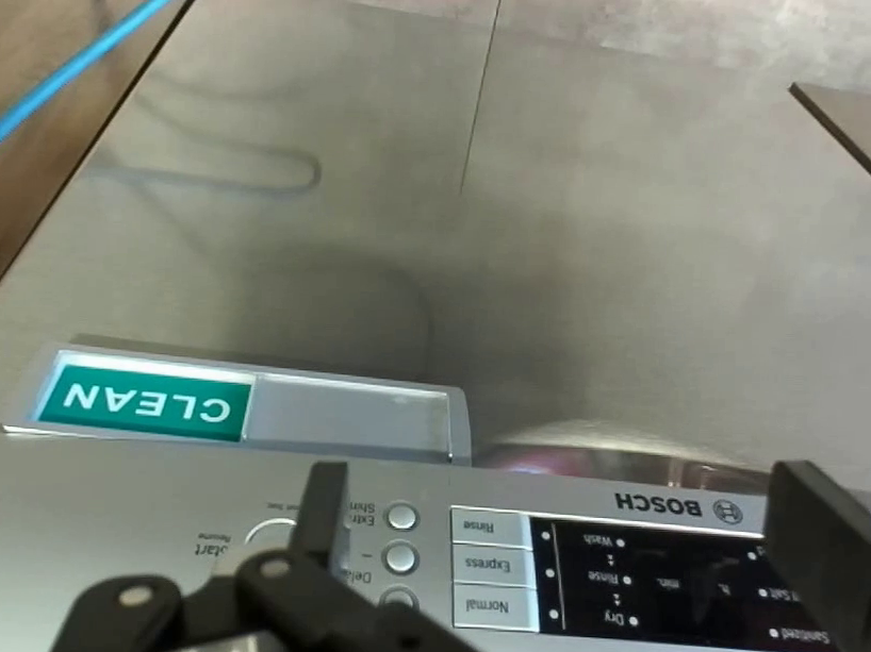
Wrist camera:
In real life, the green CLEAN label located at (119, 400) is about 7 centimetres long.
The range from the camera to the green CLEAN label located at (119, 400) is 31 centimetres.
